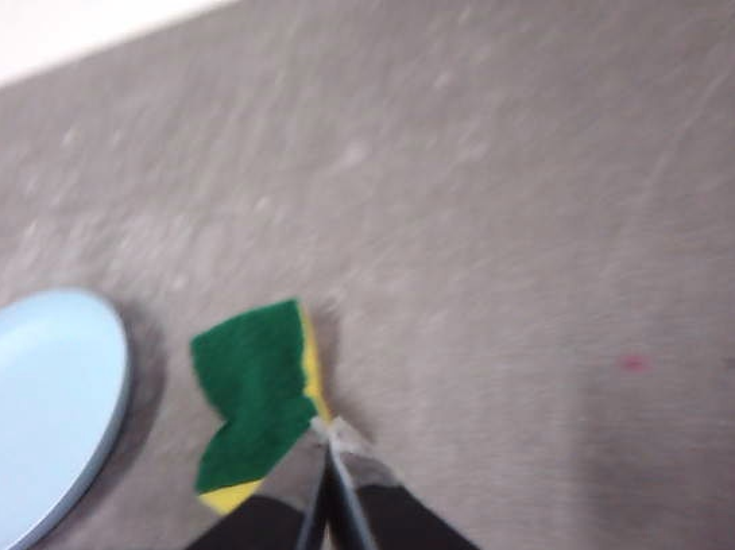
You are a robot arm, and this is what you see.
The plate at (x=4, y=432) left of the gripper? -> yes
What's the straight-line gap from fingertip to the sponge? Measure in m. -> 0.185 meters
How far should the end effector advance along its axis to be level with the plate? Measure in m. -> 0.239 meters
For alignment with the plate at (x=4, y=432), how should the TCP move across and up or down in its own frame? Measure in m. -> left by 0.215 meters; down by 0.144 meters
